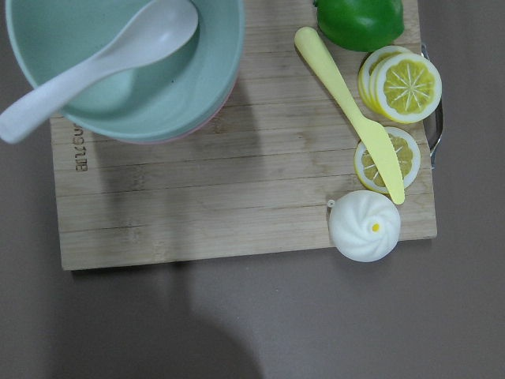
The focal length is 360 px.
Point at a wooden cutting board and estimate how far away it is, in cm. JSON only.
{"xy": [198, 205], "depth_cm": 31.8}
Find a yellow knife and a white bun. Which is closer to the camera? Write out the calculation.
Yellow knife: pixel (347, 110), depth ≈ 31.7 cm
White bun: pixel (364, 225), depth ≈ 28.7 cm
Depths: 28.7 < 31.7
Closer: white bun
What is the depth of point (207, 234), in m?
0.319
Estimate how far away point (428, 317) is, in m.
0.339
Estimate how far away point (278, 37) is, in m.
0.321
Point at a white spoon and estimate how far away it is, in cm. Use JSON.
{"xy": [95, 66], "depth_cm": 22.4}
